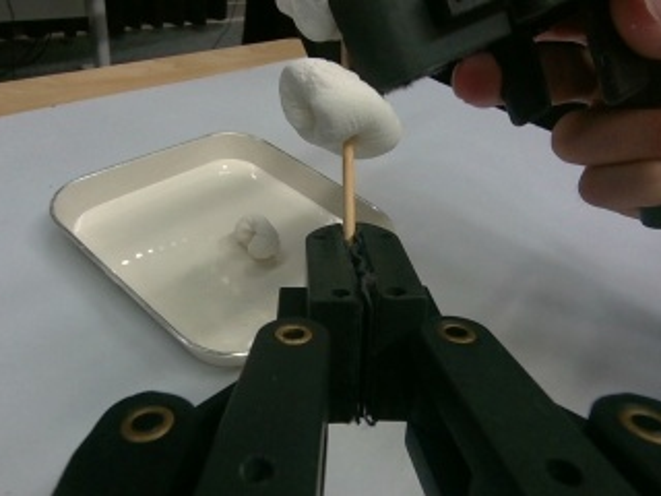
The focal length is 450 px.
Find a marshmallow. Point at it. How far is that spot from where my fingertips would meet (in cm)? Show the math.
Where the fingertips would meet: pixel (344, 278), depth ≈ 11.4 cm
Marshmallow: pixel (333, 108), depth ≈ 8.7 cm
Forward = object depth - fingertip depth = 8.7 - 11.4 = -2.7 cm
Right of the fingertips ≈ -0.4 cm
Down from the fingertips ≈ -3.5 cm
Total distance = sqrt(forward^2 + right^2 + down^2) = sqrt((-2.7)^2 + (-0.4)^2 + (-3.5)^2) = 4.4 cm
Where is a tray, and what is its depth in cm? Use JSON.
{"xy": [149, 213], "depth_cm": 26.6}
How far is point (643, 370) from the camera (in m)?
0.244
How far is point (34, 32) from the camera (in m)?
1.754
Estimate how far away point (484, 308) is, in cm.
25.9
